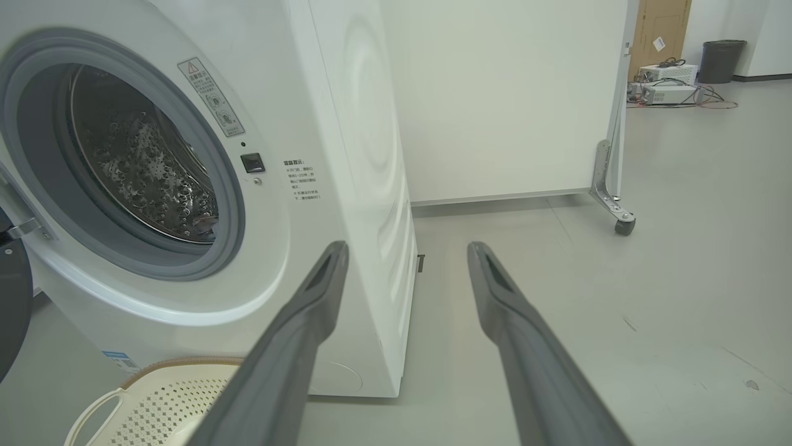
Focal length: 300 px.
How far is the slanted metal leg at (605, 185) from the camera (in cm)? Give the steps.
True size ≈ 24.2 cm
Opposite edges: (596, 155), (621, 234)
Apparent size = √((621 - 596)² + (234 - 155)²) = 83 px
Distance from the camera = focal length · true size / apparent size = 300 · 24.2 / 83 = 87.5 cm
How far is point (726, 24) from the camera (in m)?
1.949
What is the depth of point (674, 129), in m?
1.516
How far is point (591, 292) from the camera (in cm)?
71.2
